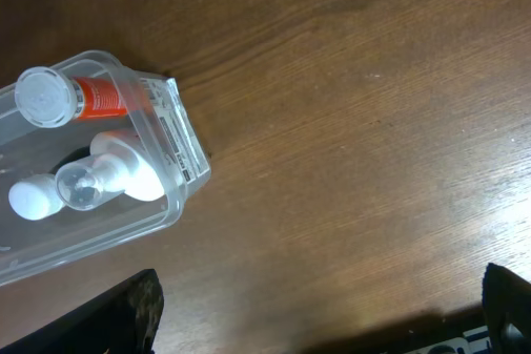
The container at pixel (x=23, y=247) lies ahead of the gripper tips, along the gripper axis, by 23.6cm.
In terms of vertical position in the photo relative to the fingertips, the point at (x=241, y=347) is further down.
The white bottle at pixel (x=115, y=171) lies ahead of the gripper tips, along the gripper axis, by 12.5cm.
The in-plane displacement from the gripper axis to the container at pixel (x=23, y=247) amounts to 32.6cm left and 17.5cm down.
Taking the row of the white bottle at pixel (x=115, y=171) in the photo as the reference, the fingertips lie below it.
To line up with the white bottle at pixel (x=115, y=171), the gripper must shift left.
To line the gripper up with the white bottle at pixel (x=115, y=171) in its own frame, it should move 12.6cm left and 2.5cm down.
